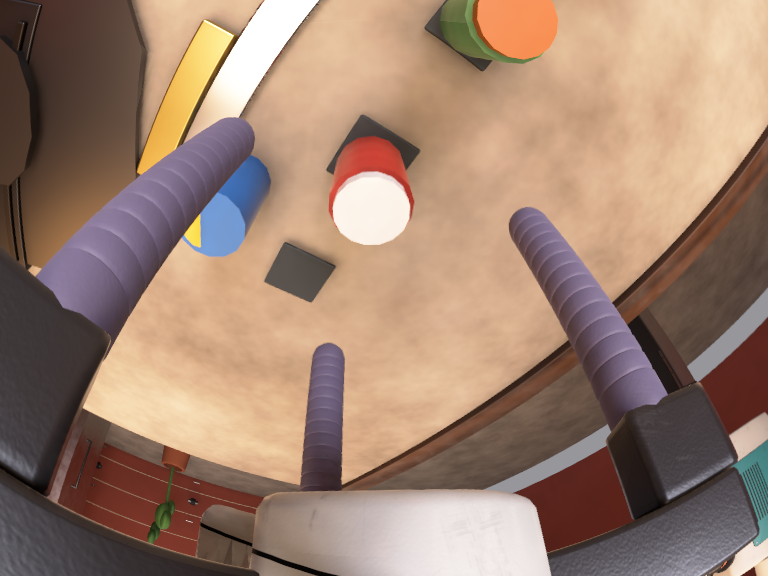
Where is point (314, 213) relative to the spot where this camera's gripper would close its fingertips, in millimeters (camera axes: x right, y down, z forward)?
(-42, -36, 98)

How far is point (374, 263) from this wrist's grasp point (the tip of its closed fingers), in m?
0.129

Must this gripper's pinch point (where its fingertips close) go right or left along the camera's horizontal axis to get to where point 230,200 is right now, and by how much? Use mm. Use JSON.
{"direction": "left", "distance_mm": 72}

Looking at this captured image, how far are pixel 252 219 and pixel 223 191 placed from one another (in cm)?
2.9

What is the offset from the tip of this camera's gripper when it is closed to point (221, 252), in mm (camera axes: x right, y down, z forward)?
(-86, -3, 43)

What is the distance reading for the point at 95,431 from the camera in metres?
1.965

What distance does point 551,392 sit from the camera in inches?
89.19

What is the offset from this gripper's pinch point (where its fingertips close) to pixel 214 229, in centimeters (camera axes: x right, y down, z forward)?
(-8.6, -1.5, 3.3)

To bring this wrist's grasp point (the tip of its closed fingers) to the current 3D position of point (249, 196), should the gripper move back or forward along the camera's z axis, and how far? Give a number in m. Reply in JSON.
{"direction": "forward", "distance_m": 0.041}

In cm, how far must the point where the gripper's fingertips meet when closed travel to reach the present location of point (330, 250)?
12.4

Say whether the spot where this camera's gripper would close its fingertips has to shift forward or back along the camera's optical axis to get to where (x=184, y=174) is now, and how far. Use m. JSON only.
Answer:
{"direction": "back", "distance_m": 0.078}

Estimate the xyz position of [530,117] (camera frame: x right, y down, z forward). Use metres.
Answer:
(0.098, -0.114, 0.195)

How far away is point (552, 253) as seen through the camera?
102mm

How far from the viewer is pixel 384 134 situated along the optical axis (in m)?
0.198

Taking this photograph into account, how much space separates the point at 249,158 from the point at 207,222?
0.059m

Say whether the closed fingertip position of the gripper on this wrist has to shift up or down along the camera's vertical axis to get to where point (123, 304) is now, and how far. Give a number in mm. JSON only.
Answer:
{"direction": "down", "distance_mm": 20}

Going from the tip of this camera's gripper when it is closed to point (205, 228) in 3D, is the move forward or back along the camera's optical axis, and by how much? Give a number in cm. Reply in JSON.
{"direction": "forward", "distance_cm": 3.2}

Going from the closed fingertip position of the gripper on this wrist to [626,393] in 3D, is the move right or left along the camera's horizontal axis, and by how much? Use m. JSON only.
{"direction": "right", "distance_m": 0.063}

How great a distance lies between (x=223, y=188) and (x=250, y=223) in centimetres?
2.8

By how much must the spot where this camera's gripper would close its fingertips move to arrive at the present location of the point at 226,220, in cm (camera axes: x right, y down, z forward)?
(-7.7, -1.9, 3.0)
